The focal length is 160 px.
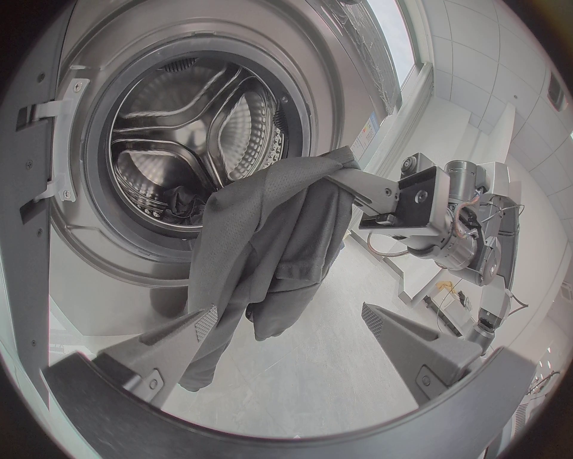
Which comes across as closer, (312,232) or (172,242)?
(312,232)

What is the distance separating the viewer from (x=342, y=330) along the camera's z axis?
66.9 cm

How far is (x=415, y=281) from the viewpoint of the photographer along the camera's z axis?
1414mm

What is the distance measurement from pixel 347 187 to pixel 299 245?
0.062 metres

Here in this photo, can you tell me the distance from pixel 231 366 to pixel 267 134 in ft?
2.375

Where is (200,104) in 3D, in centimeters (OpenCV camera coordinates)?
(-21.5, -31.2, 28.9)

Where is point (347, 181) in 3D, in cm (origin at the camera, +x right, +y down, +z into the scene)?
(4.9, -3.9, 11.7)

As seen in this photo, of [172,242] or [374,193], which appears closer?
[374,193]

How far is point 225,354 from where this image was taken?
368mm

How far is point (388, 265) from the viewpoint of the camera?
2.283 meters

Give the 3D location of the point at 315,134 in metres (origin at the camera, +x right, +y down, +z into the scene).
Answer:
(0.048, -0.158, 0.232)

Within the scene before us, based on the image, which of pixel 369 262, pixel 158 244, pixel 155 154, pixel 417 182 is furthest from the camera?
pixel 369 262

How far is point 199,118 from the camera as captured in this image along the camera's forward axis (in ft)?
1.014

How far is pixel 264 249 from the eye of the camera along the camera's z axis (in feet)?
0.462

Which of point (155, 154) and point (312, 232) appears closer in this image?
point (312, 232)

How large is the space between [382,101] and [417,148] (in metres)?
2.376

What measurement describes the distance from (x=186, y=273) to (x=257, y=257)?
197 mm

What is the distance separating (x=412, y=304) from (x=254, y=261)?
1.978m

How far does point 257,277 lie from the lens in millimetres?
144

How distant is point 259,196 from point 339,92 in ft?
0.780

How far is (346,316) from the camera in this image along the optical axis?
30.29 inches

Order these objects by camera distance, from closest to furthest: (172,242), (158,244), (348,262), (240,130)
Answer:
1. (158,244)
2. (172,242)
3. (240,130)
4. (348,262)

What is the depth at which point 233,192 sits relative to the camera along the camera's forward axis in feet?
0.336
